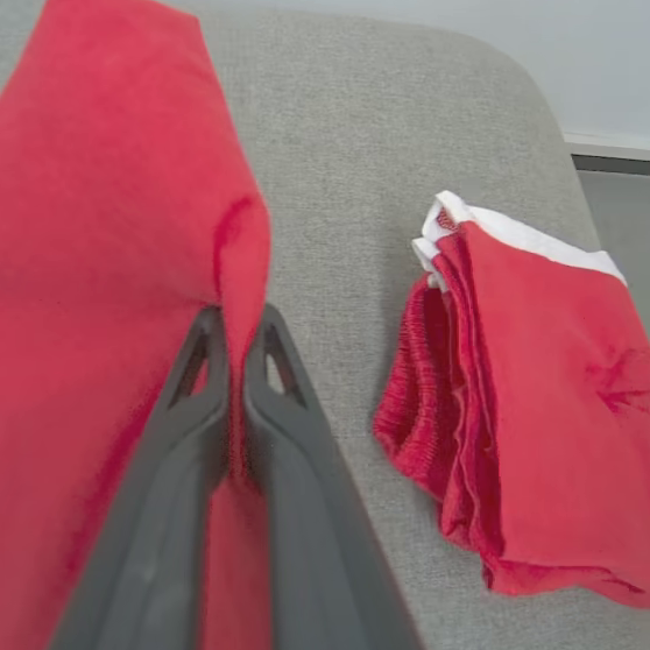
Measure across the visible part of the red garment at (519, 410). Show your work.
Real size: about 16.2 cm
Edge pixels: (467, 206), (564, 586)
Size in pixels = sqrt((564 - 467)^2 + (586 - 206)^2) = 392 px
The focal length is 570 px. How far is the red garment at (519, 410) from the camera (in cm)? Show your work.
Distance = focal length * real size / size in pixels = 570 * 16.2 / 392 = 23.6 cm
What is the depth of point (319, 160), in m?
0.316
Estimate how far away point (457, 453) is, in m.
0.224
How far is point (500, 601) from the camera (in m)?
0.249
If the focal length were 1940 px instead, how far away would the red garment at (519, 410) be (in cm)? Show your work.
Distance = focal length * real size / size in pixels = 1940 * 16.2 / 392 = 80.2 cm
